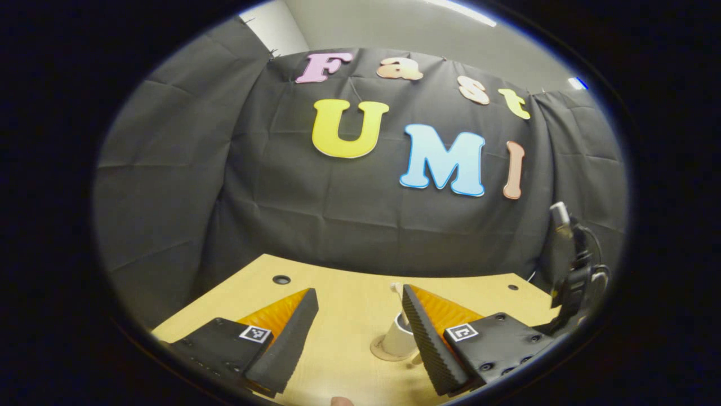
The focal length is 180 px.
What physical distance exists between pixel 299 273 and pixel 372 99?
986 mm

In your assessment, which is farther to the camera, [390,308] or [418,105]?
[418,105]

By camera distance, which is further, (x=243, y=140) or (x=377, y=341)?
(x=243, y=140)

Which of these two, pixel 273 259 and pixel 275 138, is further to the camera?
pixel 275 138

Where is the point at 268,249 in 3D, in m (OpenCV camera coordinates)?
(-0.476, 0.248, 0.832)

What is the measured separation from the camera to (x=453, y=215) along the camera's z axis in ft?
2.583

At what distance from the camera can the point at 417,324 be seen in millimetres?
87

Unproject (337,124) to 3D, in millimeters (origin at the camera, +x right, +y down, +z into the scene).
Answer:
(-112, -466, 805)

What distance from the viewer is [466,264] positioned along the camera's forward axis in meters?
0.788

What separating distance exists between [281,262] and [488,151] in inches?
45.93

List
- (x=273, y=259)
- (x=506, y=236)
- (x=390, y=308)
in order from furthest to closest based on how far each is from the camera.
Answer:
(x=506, y=236) > (x=273, y=259) > (x=390, y=308)

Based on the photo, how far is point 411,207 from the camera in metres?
0.807

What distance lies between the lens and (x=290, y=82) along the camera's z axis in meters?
0.797

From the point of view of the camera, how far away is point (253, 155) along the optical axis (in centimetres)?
81.2

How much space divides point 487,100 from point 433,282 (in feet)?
4.014

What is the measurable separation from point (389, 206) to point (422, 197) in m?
0.163

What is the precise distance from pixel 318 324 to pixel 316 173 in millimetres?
699

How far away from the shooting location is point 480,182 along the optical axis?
2.472 ft

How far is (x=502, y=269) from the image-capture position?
2.532 ft

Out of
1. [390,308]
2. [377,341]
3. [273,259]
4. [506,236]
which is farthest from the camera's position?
[506,236]

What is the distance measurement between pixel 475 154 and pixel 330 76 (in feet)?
3.162

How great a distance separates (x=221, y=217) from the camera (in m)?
0.821

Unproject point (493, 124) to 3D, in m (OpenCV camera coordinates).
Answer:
(0.769, -0.544, 0.714)
